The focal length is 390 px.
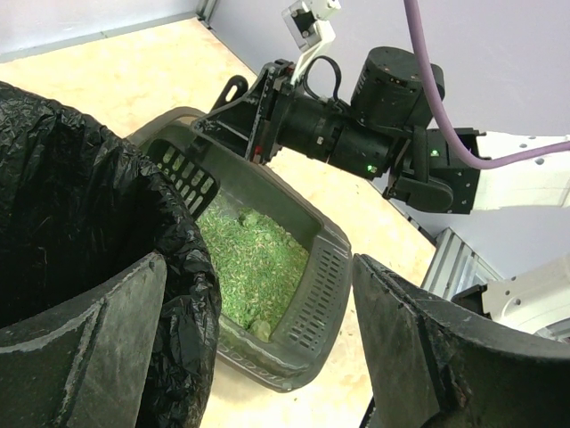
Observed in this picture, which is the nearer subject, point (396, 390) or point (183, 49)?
point (396, 390)

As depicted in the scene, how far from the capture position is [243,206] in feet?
1.89

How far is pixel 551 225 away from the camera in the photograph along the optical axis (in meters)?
0.75

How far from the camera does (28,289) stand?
0.741ft

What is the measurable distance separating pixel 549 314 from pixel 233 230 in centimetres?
39.8

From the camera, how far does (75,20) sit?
1.973 feet

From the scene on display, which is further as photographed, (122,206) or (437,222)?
(437,222)

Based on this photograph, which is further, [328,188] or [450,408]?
[328,188]

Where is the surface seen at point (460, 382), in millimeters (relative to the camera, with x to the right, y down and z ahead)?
(32, 31, 72)

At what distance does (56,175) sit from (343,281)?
0.40 meters

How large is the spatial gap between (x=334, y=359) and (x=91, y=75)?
1.850ft

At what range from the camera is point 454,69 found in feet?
2.27

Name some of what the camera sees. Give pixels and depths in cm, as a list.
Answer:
- slotted scoop [183,176]: 50.9 cm

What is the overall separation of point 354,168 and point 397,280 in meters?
0.28

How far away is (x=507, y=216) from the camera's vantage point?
0.78m

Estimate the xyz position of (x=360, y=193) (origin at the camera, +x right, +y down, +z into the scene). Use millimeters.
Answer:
(147, -41, 772)

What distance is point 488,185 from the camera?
37.0cm

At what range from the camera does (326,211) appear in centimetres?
69.2
